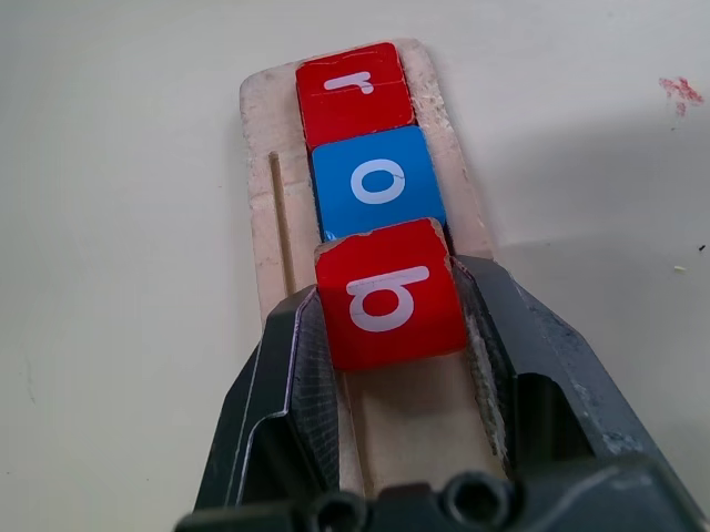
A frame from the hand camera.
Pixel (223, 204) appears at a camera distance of 5 in.
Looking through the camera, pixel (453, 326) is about 4 in away.
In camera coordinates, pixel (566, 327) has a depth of 3 in.
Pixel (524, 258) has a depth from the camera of 4 in.
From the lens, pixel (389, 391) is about 4 in away.
